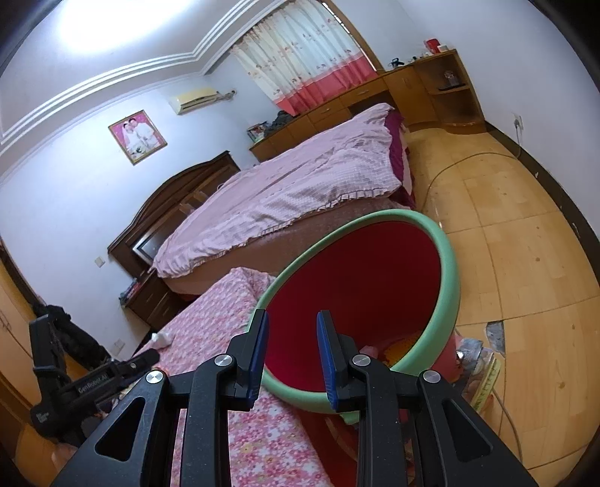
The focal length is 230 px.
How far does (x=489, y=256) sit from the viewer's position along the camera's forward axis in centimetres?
70.0

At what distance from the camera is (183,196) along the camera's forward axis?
2385mm

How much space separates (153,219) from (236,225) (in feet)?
5.094

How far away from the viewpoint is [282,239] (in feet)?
2.841

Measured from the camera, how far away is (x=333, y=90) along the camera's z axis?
2535mm

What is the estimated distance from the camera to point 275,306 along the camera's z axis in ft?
1.019

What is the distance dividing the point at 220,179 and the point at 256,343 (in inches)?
119.18

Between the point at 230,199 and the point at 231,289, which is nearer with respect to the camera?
the point at 231,289

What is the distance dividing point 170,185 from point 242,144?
59.97 inches

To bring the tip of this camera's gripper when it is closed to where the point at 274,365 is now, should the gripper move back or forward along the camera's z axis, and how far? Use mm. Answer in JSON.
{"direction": "forward", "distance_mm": 105}

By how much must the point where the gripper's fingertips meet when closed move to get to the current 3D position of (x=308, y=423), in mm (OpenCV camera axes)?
(12, 121, 48)

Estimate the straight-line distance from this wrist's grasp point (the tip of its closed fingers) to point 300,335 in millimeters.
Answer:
209

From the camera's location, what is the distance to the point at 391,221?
0.265 m

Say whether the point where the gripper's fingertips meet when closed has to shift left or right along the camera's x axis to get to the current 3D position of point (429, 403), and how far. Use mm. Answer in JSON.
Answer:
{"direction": "right", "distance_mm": 41}

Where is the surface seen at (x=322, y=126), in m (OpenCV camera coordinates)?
(0.367, -1.702, 2.698)

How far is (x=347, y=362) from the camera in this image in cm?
7.9

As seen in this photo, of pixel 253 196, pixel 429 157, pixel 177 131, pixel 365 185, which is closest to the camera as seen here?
pixel 365 185

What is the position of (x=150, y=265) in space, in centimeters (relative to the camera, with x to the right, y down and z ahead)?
(-134.4, 8.6, 187.1)

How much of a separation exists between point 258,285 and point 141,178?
2428mm

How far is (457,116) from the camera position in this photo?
1.515 metres

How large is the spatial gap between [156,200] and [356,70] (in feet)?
9.621

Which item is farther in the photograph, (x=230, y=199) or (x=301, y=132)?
(x=301, y=132)

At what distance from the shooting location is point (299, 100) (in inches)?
106.29

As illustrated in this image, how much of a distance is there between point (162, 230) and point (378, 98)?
2.852m

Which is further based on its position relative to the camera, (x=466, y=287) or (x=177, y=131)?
(x=177, y=131)

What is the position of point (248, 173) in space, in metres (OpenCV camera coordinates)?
(-0.549, -0.984, 2.594)

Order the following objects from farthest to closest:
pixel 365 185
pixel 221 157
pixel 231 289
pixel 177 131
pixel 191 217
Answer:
pixel 221 157 → pixel 177 131 → pixel 191 217 → pixel 365 185 → pixel 231 289
